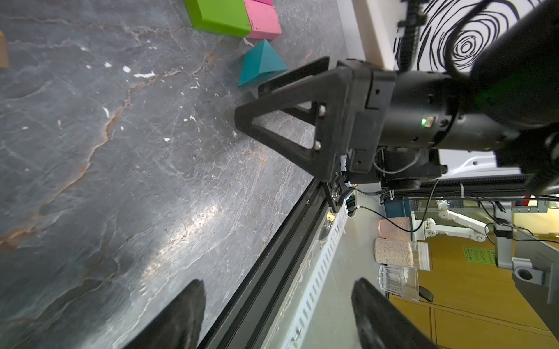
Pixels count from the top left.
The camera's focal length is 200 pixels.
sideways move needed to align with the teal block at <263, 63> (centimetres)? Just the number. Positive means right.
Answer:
-1.4
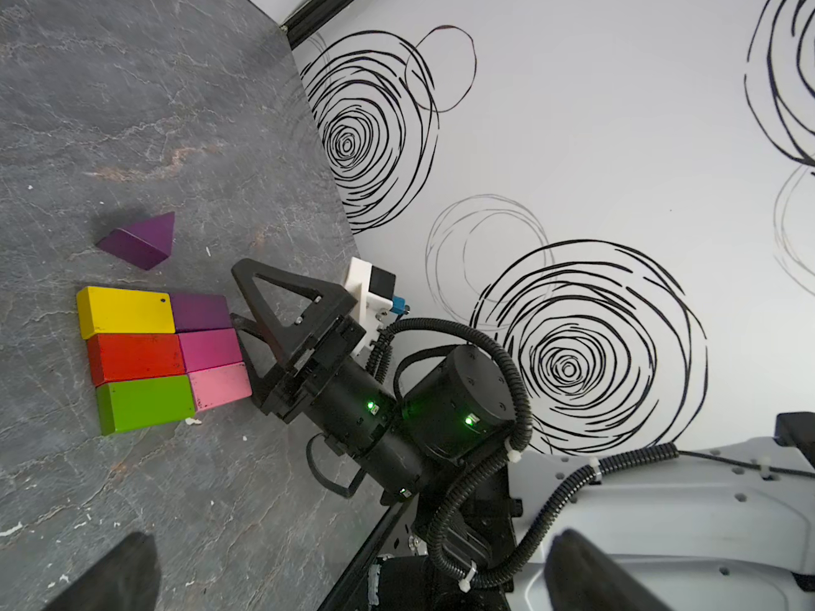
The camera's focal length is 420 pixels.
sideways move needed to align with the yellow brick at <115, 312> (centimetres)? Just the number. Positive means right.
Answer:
-15.7
